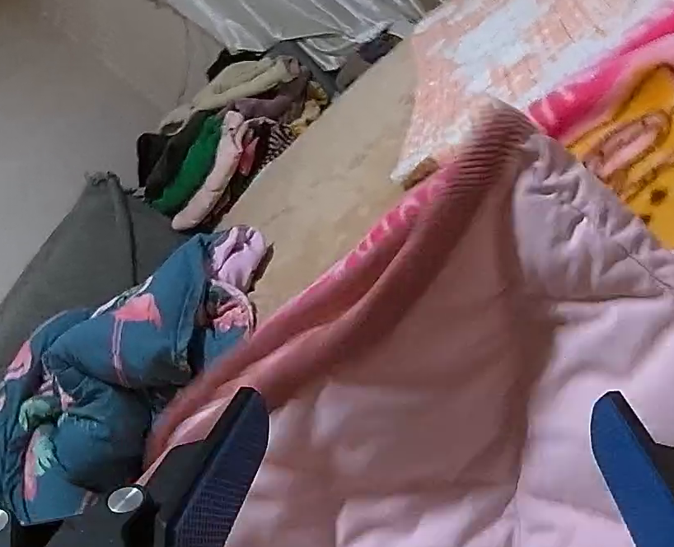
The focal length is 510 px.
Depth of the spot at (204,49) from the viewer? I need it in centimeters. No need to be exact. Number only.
265
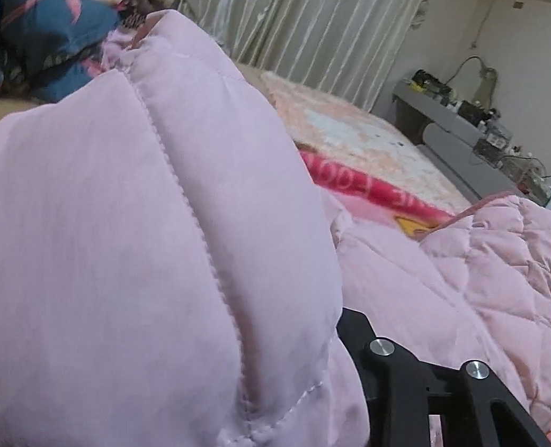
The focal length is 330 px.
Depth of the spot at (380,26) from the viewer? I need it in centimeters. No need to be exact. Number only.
230
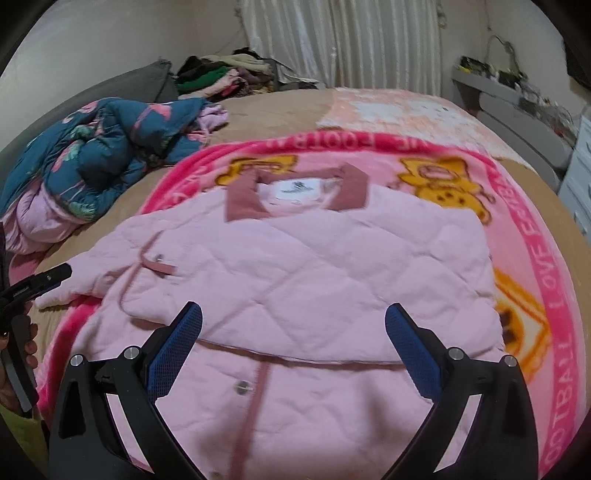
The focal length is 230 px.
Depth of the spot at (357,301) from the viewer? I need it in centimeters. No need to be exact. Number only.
19
